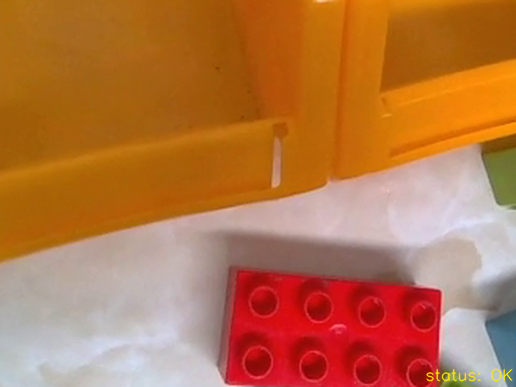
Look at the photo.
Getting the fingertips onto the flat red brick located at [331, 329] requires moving 17 millimetres right, 66 millimetres down and 62 millimetres forward.
